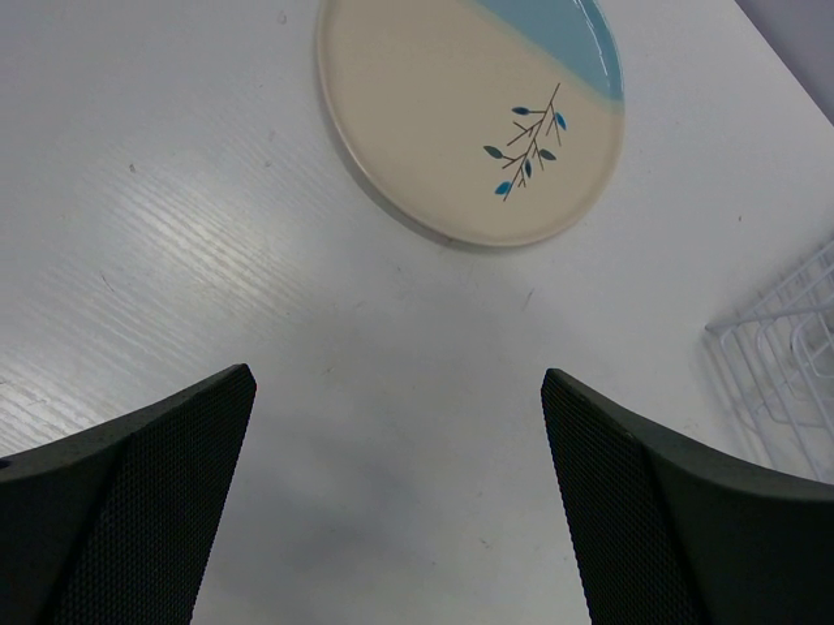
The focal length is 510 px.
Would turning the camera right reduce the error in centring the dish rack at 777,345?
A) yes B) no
A)

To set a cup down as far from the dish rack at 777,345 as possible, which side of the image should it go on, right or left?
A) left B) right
A)

